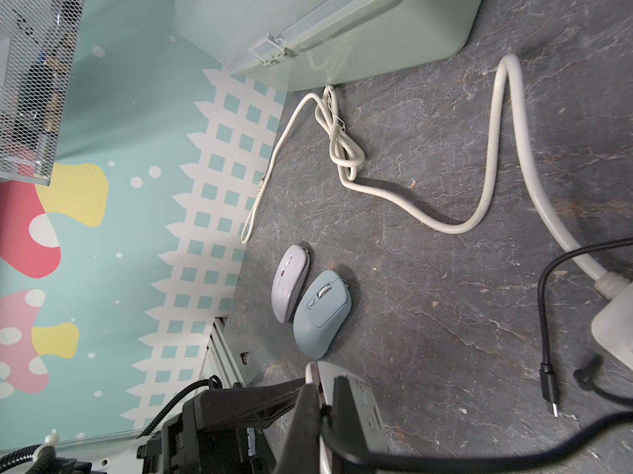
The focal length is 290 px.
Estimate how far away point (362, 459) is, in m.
0.064
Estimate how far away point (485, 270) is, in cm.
21.9
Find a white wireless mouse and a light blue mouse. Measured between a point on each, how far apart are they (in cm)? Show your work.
White wireless mouse: at (289, 276), depth ~ 40.7 cm
Light blue mouse: at (323, 309), depth ~ 32.2 cm
Offset in the image plane ~ 5.5 cm
Depth offset = 40.7 - 32.2 = 8.5 cm
Straight-line distance = sqrt(offset in the image plane**2 + depth offset**2) = sqrt(5.5**2 + 8.5**2) = 10.1 cm
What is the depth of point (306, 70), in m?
0.398
